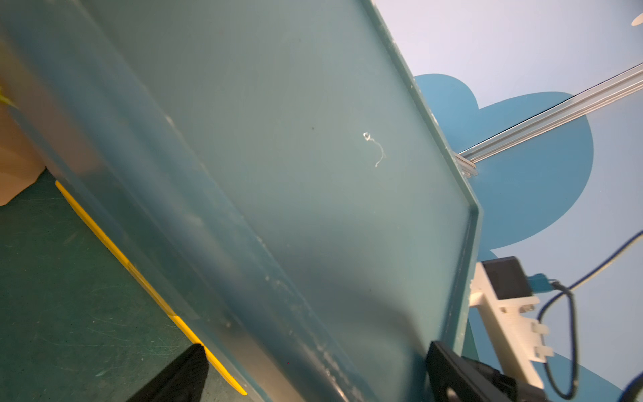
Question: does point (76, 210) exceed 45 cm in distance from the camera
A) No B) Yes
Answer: A) No

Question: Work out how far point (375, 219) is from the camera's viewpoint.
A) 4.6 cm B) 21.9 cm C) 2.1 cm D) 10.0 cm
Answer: D) 10.0 cm

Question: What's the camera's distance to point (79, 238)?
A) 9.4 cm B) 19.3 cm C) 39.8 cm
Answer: B) 19.3 cm

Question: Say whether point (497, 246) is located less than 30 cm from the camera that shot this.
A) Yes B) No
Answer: B) No

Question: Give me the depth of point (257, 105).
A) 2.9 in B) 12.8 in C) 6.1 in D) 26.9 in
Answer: A) 2.9 in

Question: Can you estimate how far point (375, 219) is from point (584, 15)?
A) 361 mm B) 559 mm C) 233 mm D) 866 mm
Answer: B) 559 mm

